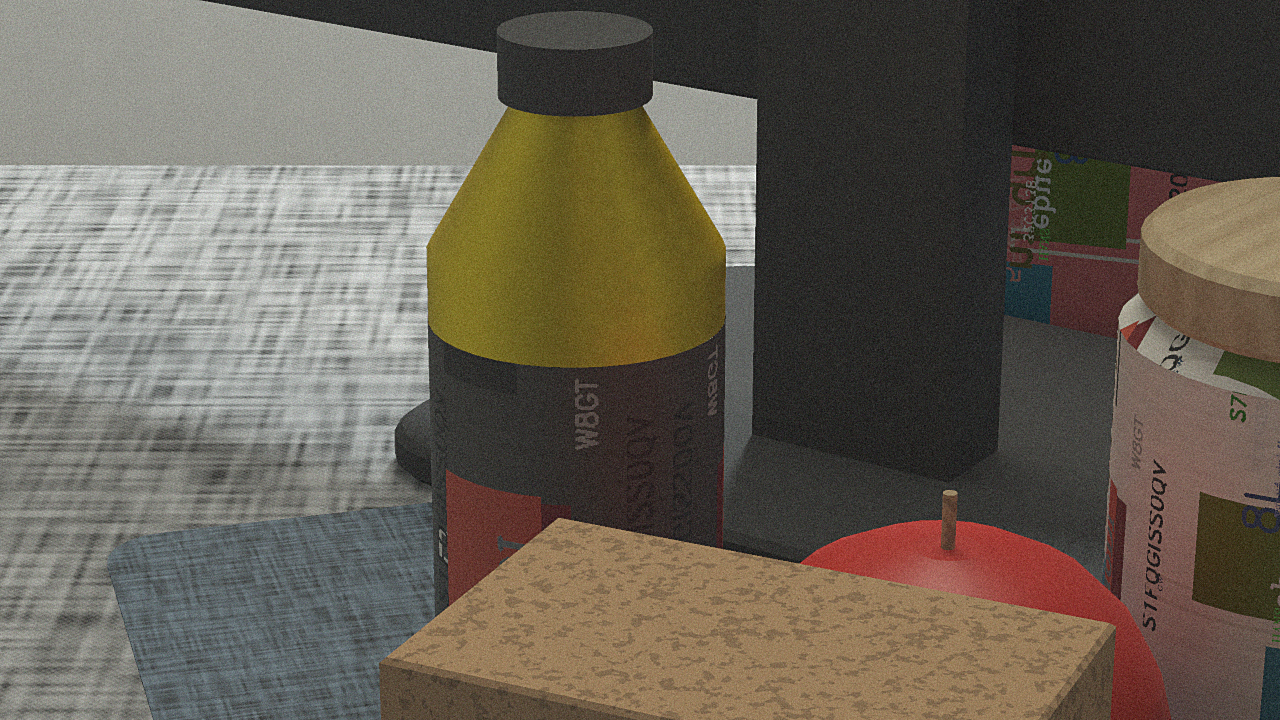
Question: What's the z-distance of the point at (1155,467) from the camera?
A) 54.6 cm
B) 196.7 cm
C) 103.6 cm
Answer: A)

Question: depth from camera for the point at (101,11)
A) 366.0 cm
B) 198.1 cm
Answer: A)

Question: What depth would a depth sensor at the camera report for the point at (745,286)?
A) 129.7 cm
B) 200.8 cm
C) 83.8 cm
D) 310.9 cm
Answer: C)

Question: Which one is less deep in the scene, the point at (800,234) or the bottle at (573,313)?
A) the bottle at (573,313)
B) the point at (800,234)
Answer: A)

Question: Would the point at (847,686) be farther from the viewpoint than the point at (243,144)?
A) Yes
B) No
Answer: B)

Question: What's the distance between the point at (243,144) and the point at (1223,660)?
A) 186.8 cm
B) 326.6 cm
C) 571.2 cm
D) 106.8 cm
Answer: B)

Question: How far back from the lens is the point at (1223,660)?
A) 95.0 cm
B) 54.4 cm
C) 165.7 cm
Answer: B)

